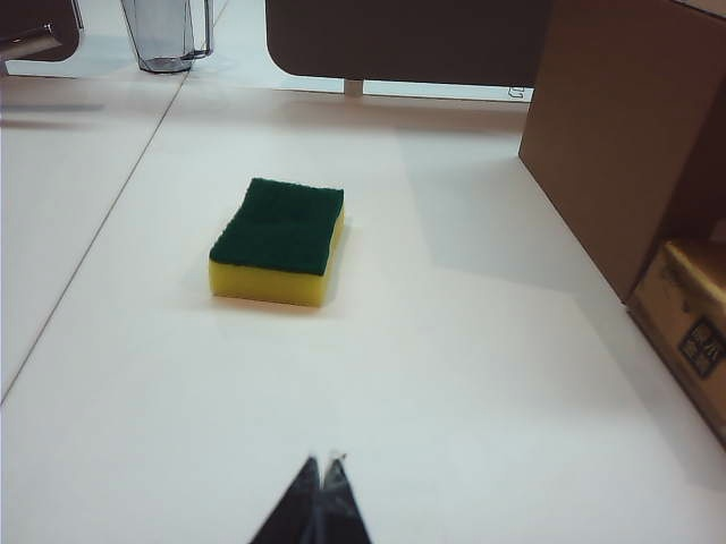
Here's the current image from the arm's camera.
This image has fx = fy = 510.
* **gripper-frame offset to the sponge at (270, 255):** 2.2 inches left; 2.5 inches down; 8.4 inches forward
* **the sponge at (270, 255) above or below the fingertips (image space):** above
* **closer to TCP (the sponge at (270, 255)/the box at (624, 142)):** the sponge
